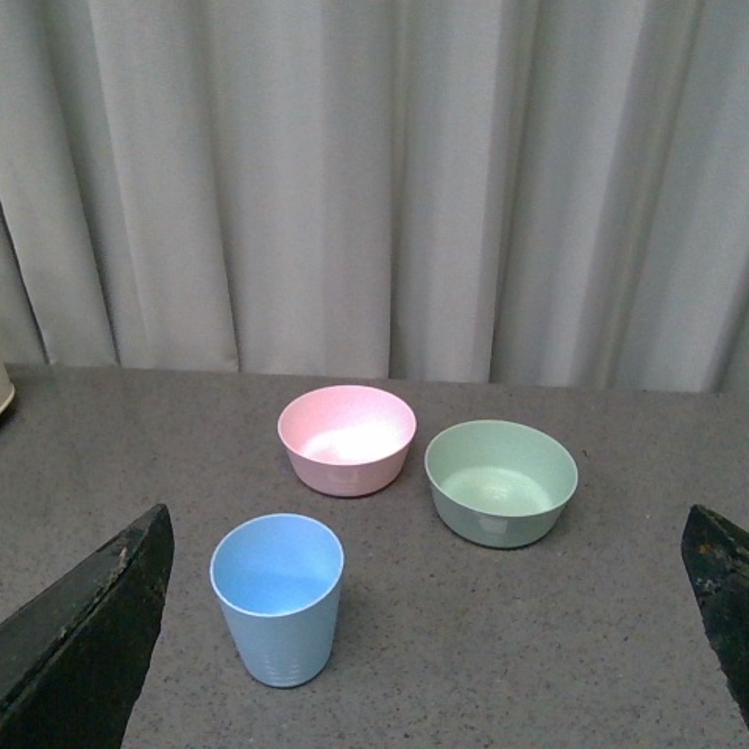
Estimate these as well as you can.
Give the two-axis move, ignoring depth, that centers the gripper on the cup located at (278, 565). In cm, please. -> 6.5 cm to the left and 23.9 cm down.
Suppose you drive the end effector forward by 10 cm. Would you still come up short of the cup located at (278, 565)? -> Yep.
